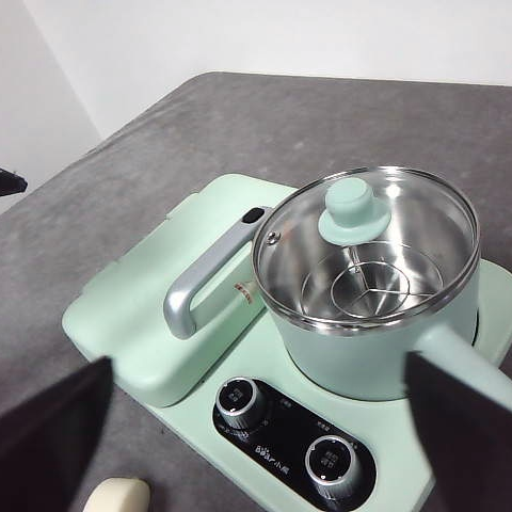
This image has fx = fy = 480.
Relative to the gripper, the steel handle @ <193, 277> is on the left.
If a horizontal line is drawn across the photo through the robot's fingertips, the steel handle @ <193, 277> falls above it.
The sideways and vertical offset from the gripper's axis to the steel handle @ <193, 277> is 2.1 inches to the left and 3.4 inches down.
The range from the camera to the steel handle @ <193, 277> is 15.4 inches.
